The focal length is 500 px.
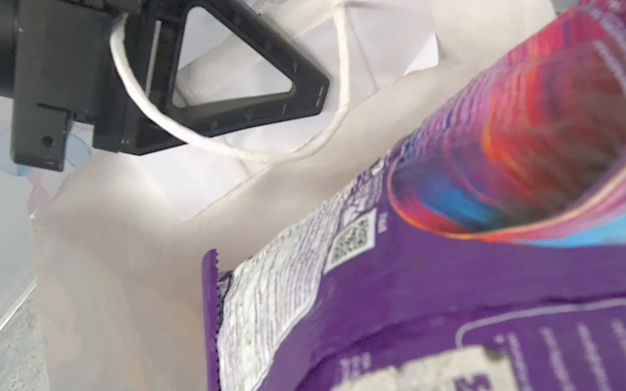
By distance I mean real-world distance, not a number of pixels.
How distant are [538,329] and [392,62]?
0.523 ft

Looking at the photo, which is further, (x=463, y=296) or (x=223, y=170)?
(x=223, y=170)

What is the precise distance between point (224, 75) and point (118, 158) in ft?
0.17

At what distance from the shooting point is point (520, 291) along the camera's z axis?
0.07m

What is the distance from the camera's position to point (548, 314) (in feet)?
0.21

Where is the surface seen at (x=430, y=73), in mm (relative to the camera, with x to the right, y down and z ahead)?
(48, -46, 208)

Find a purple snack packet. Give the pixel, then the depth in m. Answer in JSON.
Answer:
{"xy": [578, 291], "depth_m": 0.063}

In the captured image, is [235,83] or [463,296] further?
[235,83]

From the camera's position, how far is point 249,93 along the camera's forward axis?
0.20 metres

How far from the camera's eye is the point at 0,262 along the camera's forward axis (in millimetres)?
593

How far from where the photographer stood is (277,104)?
0.20 meters

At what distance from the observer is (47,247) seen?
0.616 ft

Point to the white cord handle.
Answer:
[143, 101]

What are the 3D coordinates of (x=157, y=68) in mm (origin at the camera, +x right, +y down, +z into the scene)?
(-53, -40, 178)

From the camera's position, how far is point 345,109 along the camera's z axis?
0.21 m

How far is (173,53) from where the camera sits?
178 mm

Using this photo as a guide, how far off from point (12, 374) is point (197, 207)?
42.6 centimetres
